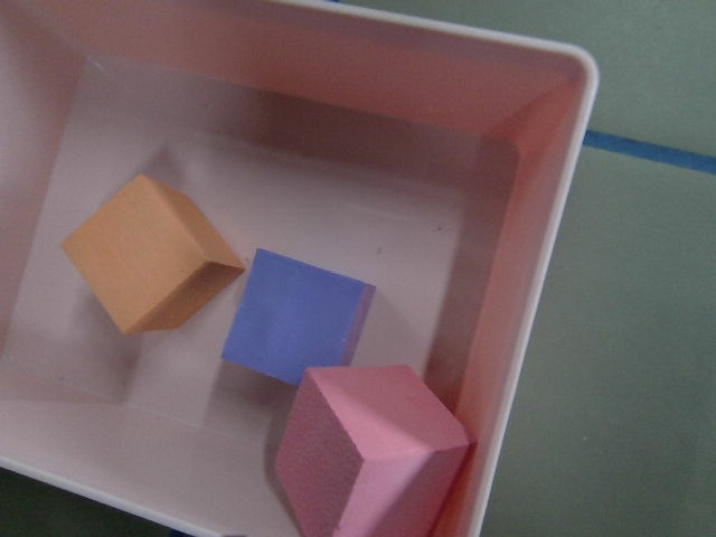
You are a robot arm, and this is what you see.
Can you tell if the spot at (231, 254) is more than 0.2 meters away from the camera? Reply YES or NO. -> YES
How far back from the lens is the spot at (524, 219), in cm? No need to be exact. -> 26
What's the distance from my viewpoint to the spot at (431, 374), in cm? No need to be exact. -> 31
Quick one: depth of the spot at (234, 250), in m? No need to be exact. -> 0.34
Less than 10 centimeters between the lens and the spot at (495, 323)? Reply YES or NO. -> NO
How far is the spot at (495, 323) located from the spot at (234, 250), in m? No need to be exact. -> 0.17
